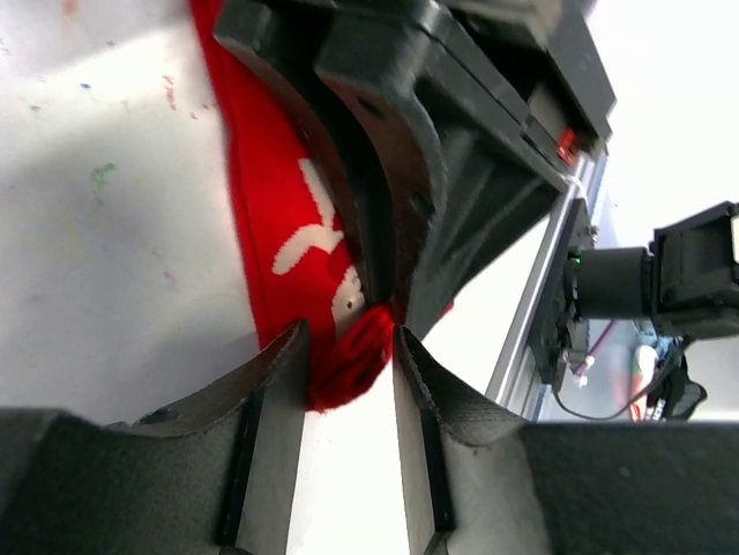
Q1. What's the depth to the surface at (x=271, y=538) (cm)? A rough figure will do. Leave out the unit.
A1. 10

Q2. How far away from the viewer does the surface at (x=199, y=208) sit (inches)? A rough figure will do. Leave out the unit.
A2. 5

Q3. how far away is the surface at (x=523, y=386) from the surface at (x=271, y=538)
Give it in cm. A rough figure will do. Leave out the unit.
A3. 27

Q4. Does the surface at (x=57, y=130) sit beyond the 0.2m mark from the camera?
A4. No.

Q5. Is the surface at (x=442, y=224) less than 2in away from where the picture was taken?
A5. No.

